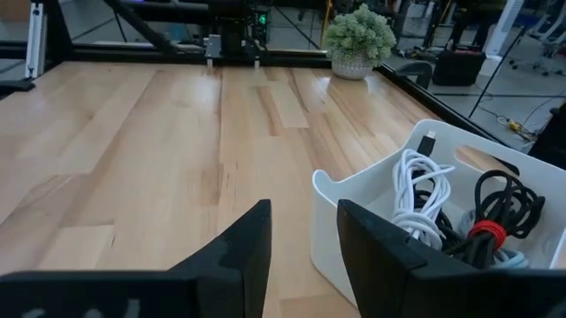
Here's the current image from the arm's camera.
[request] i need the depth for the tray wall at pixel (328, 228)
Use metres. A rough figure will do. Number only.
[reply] 0.19
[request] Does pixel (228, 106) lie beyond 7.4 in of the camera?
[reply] yes
